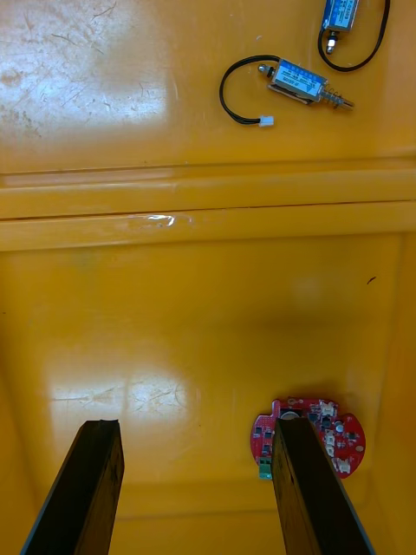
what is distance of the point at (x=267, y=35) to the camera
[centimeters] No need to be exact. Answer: Looks like 20 centimeters.
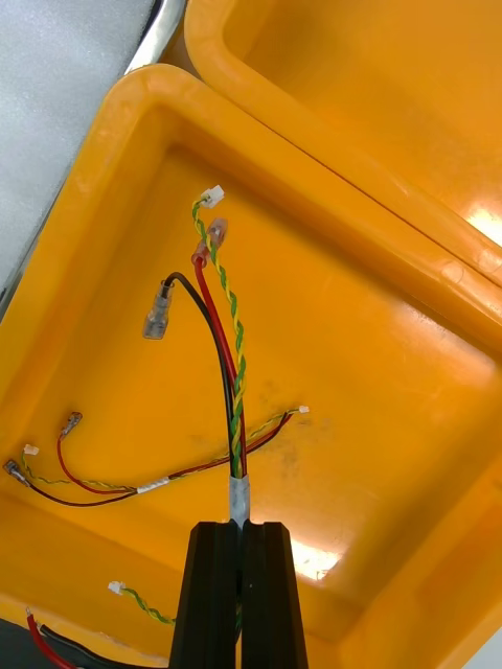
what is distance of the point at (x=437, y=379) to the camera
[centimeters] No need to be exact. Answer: Looks like 28 centimeters.
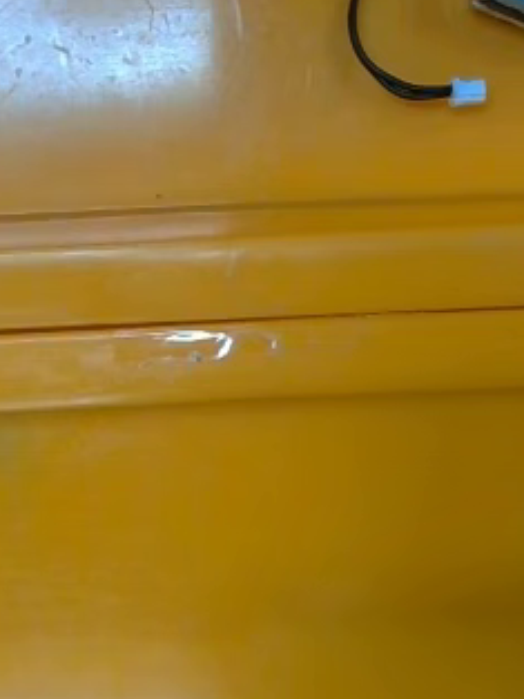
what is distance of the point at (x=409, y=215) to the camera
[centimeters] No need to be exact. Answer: Looks like 22 centimeters.
